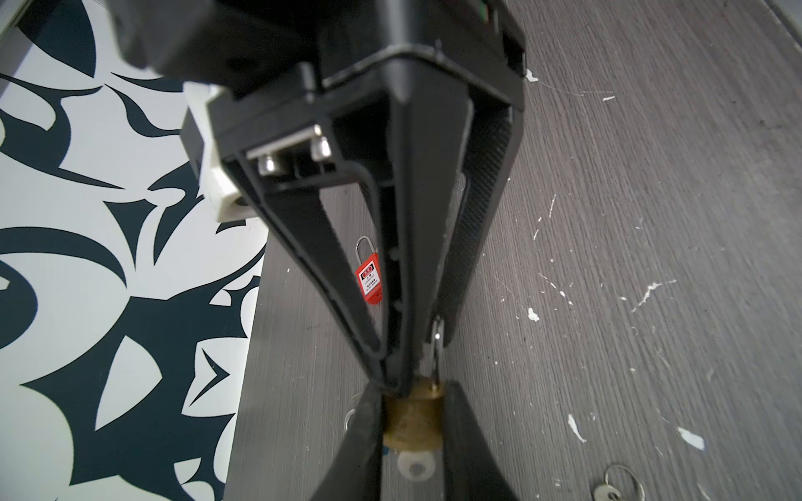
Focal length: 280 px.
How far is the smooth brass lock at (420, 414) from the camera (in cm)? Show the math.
True size ≈ 1.6 cm
Endpoints: (385, 414), (441, 414)
Size in the image = 441 − 385 = 56 px
Depth = focal length × true size ÷ size in the image = 280 × 1.6 ÷ 56 = 8.0 cm
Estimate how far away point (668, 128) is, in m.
0.209
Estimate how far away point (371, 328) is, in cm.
8.5
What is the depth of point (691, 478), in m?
0.159
